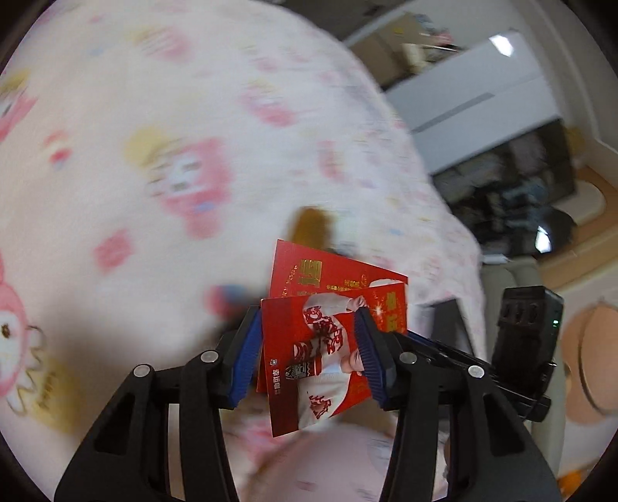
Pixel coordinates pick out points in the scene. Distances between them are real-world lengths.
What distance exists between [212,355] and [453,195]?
2.221 metres

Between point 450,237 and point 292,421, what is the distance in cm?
117.6

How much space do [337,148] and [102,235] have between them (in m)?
0.384

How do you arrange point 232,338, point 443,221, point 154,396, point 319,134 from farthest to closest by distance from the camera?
point 443,221
point 319,134
point 232,338
point 154,396

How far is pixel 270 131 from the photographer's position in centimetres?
24.0

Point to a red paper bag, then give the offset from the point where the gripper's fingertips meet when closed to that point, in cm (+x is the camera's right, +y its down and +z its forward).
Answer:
[317, 348], offset (0.6, 1.5, -1.4)

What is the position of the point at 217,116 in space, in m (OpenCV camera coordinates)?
(-0.084, -0.129, 0.188)

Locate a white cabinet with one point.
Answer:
(464, 100)

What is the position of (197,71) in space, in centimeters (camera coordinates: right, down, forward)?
(-11.6, -19.3, 17.9)

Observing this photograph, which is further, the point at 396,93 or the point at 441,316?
the point at 396,93

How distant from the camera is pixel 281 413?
0.333 feet

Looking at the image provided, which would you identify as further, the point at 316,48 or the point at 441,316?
the point at 316,48

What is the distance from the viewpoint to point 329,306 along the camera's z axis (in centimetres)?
12.6

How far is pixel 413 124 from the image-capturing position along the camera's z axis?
1521 mm

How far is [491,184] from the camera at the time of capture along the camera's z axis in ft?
5.037

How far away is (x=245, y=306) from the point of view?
0.177 meters

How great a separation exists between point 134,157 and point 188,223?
0.212 feet

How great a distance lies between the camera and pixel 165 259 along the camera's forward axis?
0.137 metres

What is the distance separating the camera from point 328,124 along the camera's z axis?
350 millimetres
